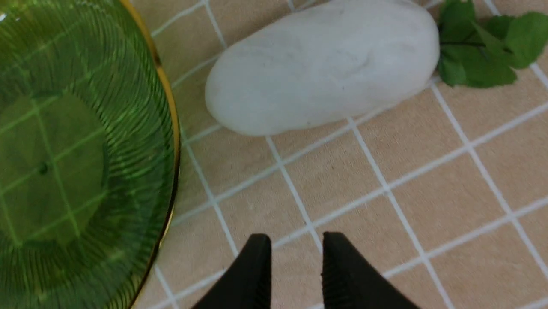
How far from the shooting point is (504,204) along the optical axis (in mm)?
201

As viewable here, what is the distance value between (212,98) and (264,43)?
41 mm

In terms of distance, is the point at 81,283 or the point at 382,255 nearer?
the point at 382,255

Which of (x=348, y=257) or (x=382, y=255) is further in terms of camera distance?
(x=382, y=255)

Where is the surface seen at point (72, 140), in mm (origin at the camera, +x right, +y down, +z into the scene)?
(-140, -14, 260)

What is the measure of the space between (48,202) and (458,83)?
264mm

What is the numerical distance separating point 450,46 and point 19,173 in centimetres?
28.3

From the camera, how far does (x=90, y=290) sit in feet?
0.811

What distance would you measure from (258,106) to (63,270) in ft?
0.570

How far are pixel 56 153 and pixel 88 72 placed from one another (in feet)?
0.194

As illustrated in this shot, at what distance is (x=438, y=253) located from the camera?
0.676 ft

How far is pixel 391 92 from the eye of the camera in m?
0.188

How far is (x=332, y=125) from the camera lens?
22.5 centimetres

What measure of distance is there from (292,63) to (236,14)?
0.260 feet

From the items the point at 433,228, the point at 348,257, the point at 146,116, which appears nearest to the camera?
the point at 348,257

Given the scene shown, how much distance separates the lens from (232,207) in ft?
0.766

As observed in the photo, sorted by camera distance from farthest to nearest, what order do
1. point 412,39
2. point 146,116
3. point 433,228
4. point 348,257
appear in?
point 146,116, point 433,228, point 412,39, point 348,257

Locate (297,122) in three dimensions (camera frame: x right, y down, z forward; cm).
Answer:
(0.8, -2.1, 20.3)

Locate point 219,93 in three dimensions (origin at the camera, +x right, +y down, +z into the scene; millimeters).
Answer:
(-33, -36, 206)

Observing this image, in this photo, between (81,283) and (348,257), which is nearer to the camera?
(348,257)

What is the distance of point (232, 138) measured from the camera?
0.238 m

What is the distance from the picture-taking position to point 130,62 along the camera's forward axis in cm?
23.2

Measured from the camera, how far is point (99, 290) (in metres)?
0.245
